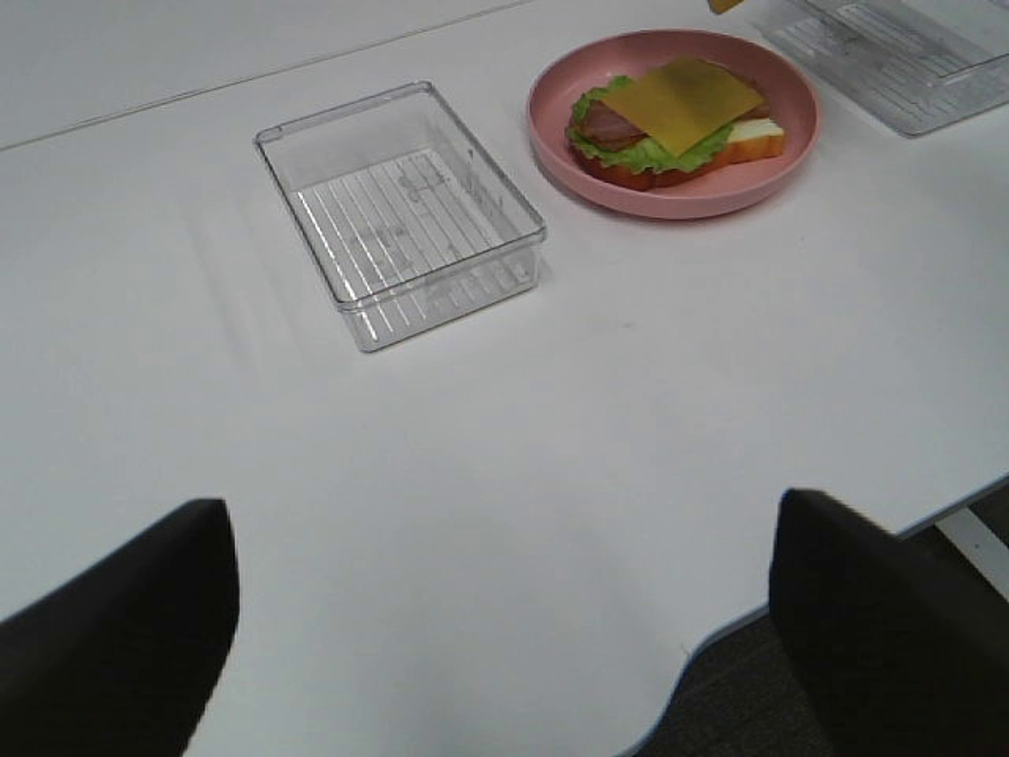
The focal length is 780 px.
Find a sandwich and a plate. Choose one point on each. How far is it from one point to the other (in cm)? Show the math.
Sandwich: at (667, 126), depth ≈ 53.9 cm
Plate: at (727, 190), depth ≈ 53.9 cm
Difference across the image ≈ 6.0 cm
Depth difference = 53.9 − 53.9 = 0.0 cm
Straight-line distance = √(difference across the image² + depth difference²) = √(6.0² + 0.0²) = 6.0 cm
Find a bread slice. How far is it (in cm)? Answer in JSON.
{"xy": [754, 137], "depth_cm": 54.6}
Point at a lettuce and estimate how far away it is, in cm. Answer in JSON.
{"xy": [642, 156], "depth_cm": 53.3}
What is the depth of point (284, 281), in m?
0.512
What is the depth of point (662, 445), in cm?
41.6
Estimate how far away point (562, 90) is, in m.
0.613
